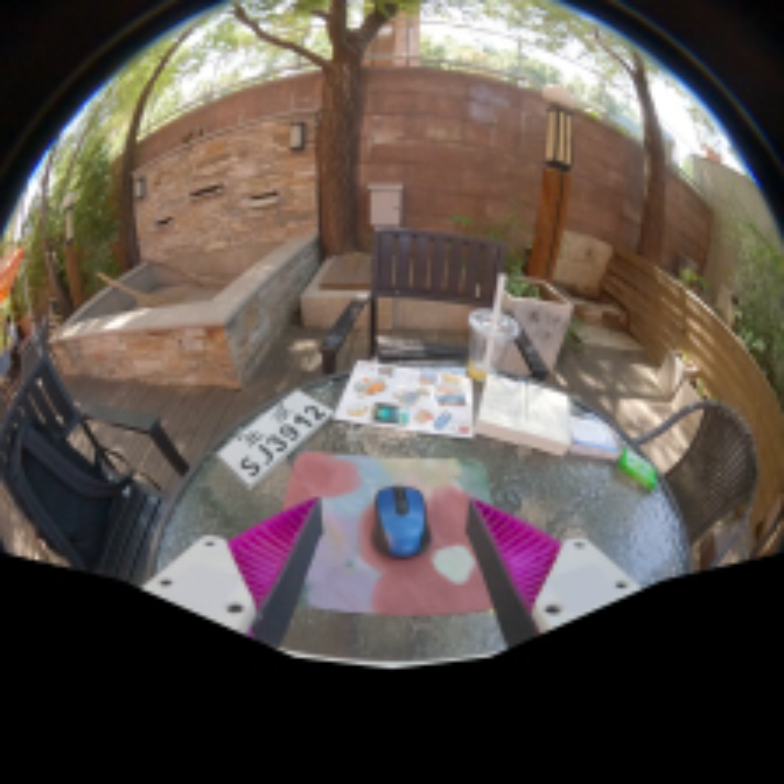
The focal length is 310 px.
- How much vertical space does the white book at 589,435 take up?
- 2.1cm
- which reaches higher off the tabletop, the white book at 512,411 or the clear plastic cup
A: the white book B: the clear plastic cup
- B: the clear plastic cup
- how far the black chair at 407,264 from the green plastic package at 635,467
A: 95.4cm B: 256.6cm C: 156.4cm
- A: 95.4cm
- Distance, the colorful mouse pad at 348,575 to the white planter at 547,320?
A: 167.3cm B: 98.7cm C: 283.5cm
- A: 167.3cm
